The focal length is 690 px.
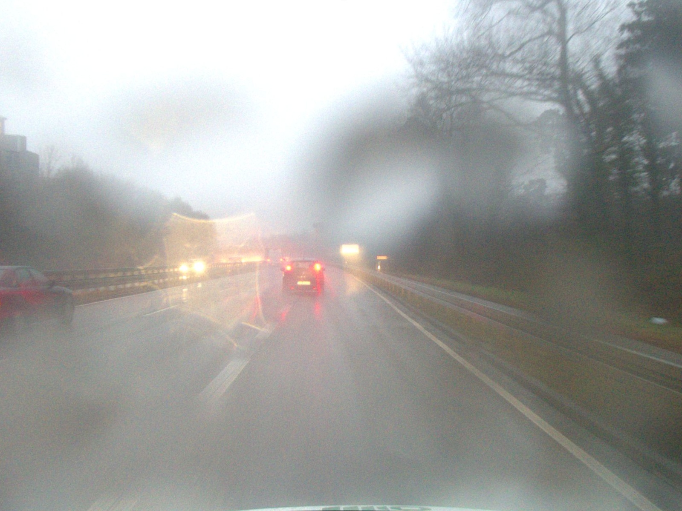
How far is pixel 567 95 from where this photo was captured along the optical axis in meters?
31.1

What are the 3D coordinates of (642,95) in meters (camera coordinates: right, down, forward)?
(11.60, -5.85, 26.40)

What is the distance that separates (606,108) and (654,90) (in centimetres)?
614

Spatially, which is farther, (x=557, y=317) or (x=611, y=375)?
(x=557, y=317)

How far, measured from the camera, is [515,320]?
15.2 metres

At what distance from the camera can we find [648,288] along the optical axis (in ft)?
68.0

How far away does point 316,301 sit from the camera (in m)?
26.0

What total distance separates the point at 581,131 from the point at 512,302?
386 inches

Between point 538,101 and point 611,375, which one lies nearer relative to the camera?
point 611,375

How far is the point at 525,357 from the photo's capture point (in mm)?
9885

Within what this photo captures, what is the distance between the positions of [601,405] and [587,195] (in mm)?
25629

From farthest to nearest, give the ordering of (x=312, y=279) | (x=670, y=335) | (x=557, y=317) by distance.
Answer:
(x=312, y=279), (x=557, y=317), (x=670, y=335)

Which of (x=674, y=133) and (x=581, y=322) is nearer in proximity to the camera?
(x=581, y=322)

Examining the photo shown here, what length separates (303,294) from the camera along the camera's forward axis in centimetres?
2608

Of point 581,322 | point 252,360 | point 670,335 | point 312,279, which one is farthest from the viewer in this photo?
point 312,279

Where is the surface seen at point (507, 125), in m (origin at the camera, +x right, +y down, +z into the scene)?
(8.13, -6.06, 33.51)

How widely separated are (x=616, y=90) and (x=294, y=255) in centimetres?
1403

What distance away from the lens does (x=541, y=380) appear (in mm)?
8548

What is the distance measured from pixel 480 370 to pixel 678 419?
3.66 metres

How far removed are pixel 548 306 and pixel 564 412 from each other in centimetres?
1564

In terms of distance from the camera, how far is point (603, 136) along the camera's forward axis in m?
26.1

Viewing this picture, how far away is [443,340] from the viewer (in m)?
13.1

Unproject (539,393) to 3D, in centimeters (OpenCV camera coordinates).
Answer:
(223, 148, 774)
